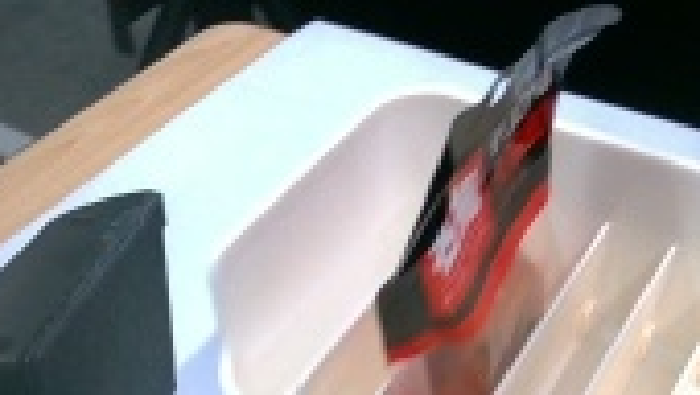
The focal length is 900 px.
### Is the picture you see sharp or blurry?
Fairly blurry

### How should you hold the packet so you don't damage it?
Gently, without crushing it

### What's the as-the-crow-flies distance from the red packet at (467, 224) to point (479, 183) in cm?
1.1 centimeters.

### Which object has the greater depth, point (364, 47) or the red packet at (467, 224)?
Point (364, 47).

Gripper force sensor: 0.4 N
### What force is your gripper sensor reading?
0.4 N

### How much further from the camera does point (599, 384) appear to be than point (479, 183) in cm?
5.0 centimeters.

### Point (319, 277) is how far from the camera in cm?
33.0 centimeters.

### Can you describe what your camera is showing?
A red, black and grey packet is upright in a white, ridged sink-like basin, with a dark block-shaped object at the left and a wooden edge behind.

